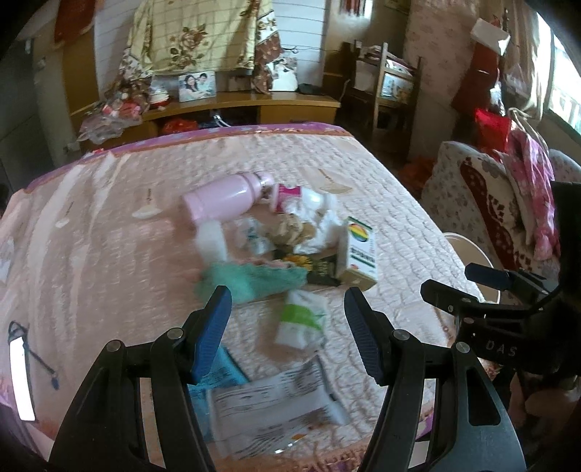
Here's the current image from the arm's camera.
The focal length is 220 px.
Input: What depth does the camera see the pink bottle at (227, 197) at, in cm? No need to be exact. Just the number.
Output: 32
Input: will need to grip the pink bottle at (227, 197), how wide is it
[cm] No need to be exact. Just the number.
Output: 7
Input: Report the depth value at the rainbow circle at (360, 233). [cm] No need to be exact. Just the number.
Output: 32
